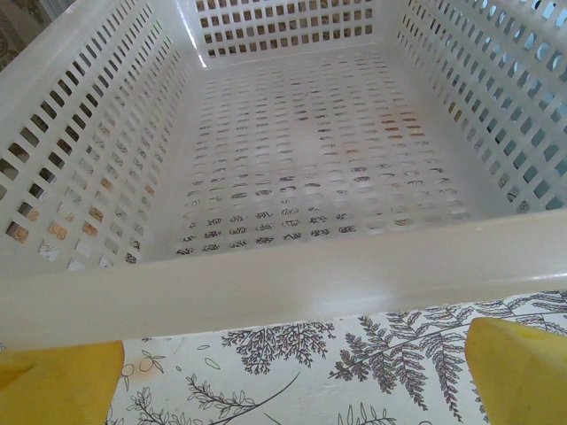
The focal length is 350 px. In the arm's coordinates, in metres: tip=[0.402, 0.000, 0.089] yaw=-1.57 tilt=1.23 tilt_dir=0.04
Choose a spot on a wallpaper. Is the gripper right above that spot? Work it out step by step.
Wallpaper: at (384, 367)
Spot straight below the gripper: (293, 339)
Offset right in the picture ≈ 0.033 m
Offset up in the picture ≈ 0.016 m (measured in the arm's xy plane; from this camera angle, the point appears below the landing spot)
Picture right, in the arm's axes = (cos(yaw), sin(yaw)) = (cos(-1.57), sin(-1.57)) = (0.001, -1.000)
Picture up, in the arm's axes = (-sin(yaw), cos(yaw)) = (1.000, 0.001)
Move = offset right × picture right + offset up × picture up = 0.033 × (0.001, -1.000) + 0.016 × (1.000, 0.001) = (0.016, -0.033) m
Target = tip + move = (0.402, 0.000) + (0.016, -0.033) = (0.418, -0.033) m
Length of the move = √(0.016² + (-0.033)²) = 0.037 m
Lined up (within 0.02 m)? 0.037 ≥ 0.02, so no
